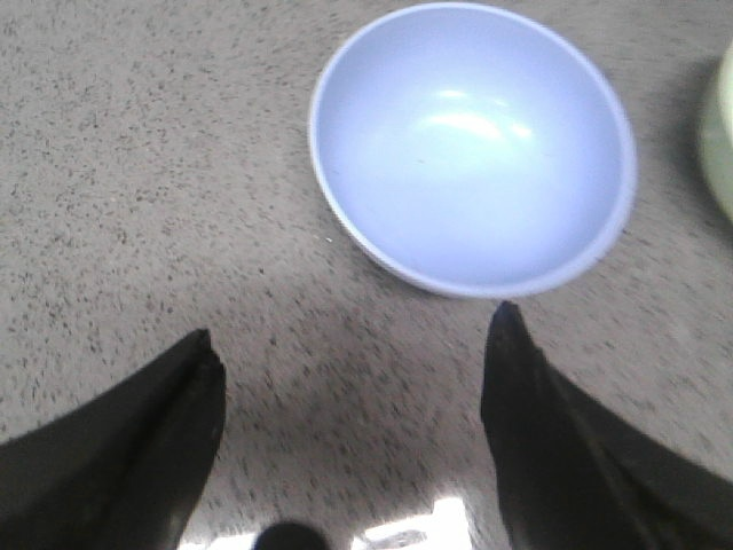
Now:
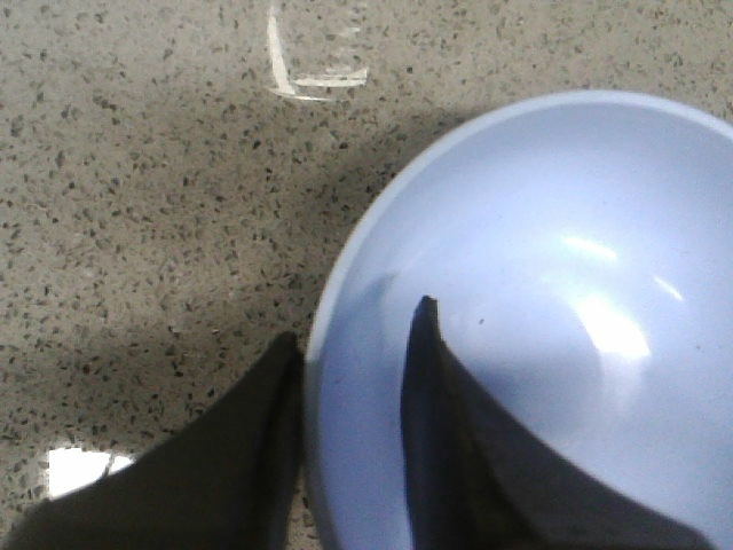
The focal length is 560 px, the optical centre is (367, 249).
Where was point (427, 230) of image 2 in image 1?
[380, 94]
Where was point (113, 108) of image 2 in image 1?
[211, 70]
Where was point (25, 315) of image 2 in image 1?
[172, 171]
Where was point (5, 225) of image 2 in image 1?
[159, 129]
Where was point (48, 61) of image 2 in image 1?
[176, 52]
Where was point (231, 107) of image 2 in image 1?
[272, 65]
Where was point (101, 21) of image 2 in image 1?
[201, 31]
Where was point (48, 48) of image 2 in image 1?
[176, 46]
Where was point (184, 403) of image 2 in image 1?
[259, 211]
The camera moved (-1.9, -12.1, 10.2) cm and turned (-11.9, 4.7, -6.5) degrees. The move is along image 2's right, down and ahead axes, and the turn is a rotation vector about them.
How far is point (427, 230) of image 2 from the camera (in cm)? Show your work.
Match in image 1: (380, 94)
Lens distortion: small
With the camera's turn undone = (380, 94) rotated by (11.9, -4.7, 6.5) degrees = (359, -41)
Parallax in y = -41 - 230 = -271 px
Pixels from centre = -41 - 249 = -290 px
Depth = (focal length * move down - pixels from centre * move ahead) / parallax = (560 * (-12.1) - (-290) * 10.2) / (-271) = (-6776 - (-2958)) / (-271) = -3818 / (-271) = 14.1 cm
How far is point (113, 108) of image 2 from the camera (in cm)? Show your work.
Match in image 1: (211, 70)
Lens distortion: small
With the camera's turn undone = (211, 70) rotated by (11.9, -4.7, 6.5) degrees = (173, -99)
Parallax in y = -99 - 108 = -207 px
Pixels from centre = -99 - 249 = -348 px
Depth = (focal length * move down - pixels from centre * move ahead) / parallax = (560 * (-12.1) - (-348) * 10.2) / (-207) = (-6776 - (-3549.6)) / (-207) = -3226.4 / (-207) = 15.6 cm
